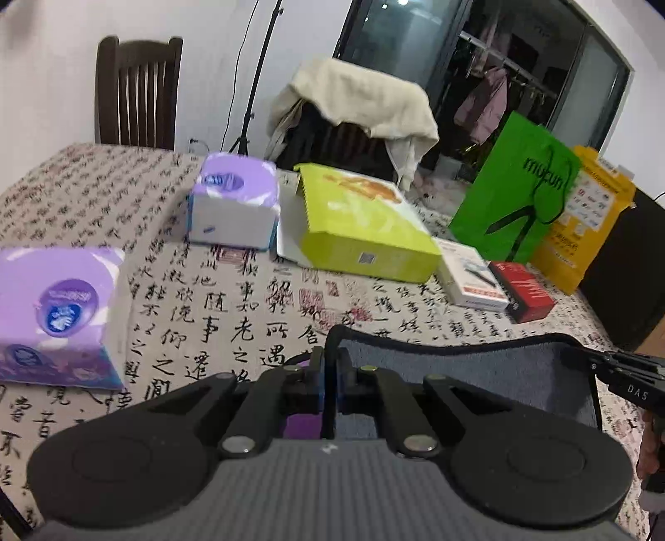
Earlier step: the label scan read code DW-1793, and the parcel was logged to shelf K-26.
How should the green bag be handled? Grip it gently by its handle or top edge so it doesn't crumple or tear.
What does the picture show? A gripper's view of a table with a patterned cloth, holding purple and white packs, several boxes and upright bags, with chairs behind it.
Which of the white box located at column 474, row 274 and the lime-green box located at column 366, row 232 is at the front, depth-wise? the lime-green box
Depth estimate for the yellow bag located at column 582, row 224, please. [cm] 49.9 cm
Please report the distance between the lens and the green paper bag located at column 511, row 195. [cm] 46.9 cm
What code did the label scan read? The label scan read DW-1793.
